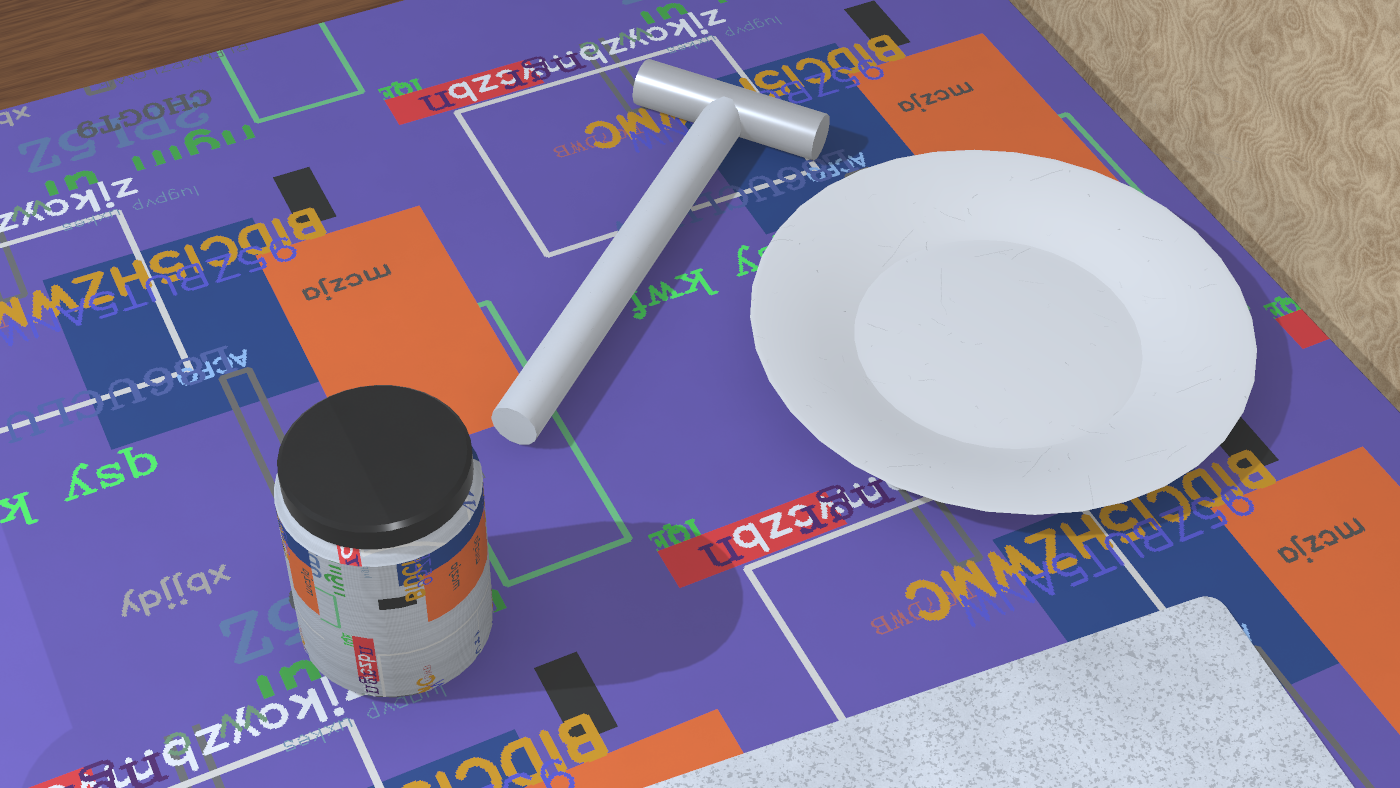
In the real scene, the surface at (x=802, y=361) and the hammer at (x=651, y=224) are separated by 11.7 cm, point to point.
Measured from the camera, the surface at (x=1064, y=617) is 97.0 cm away.
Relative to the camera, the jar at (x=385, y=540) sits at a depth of 84.8 cm.
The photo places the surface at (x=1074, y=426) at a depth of 104.4 cm.
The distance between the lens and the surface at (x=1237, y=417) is 102.9 cm.
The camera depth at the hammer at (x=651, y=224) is 110.4 cm.
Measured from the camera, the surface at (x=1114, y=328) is 109.1 cm away.
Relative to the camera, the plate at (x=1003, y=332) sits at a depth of 108.6 cm.
